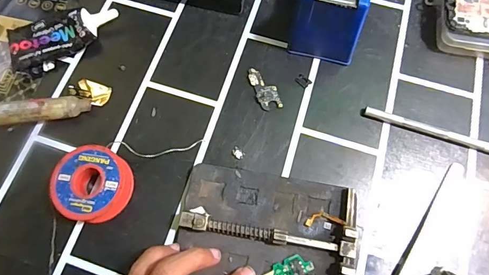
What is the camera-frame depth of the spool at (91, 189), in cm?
29.3
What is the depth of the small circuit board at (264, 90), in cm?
33.7
